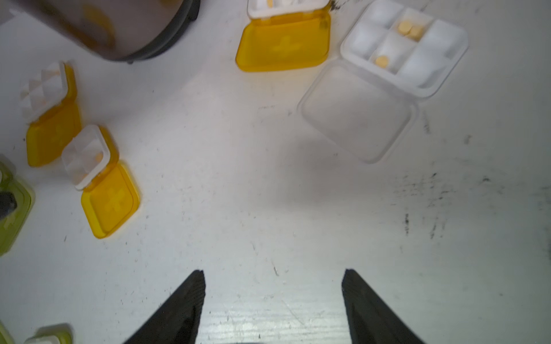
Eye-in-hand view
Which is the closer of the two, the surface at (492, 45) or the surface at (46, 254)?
surface at (492, 45)
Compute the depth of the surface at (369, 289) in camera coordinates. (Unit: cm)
7.9
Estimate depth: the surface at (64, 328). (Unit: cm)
24.2
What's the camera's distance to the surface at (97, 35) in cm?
20.6
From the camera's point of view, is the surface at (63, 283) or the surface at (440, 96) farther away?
surface at (63, 283)
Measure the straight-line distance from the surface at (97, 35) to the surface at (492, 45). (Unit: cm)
38.9
